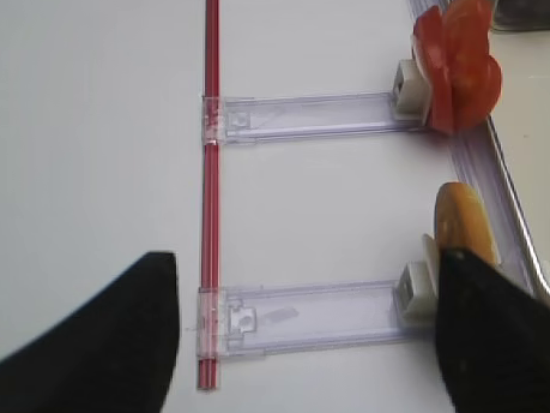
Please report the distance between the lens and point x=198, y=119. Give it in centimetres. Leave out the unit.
41.2
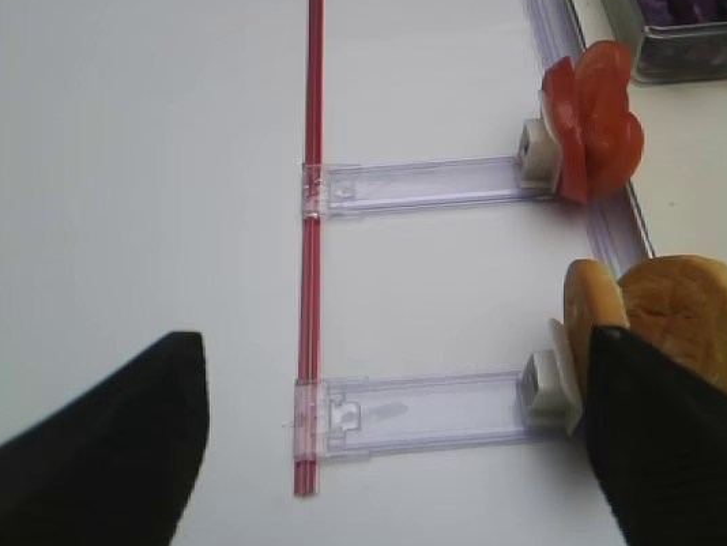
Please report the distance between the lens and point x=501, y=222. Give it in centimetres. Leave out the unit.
39.3
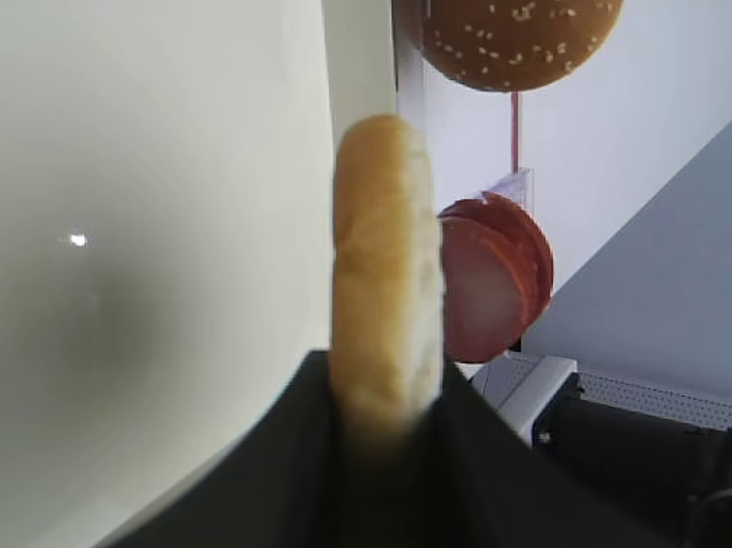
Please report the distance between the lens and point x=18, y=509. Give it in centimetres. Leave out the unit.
18.2
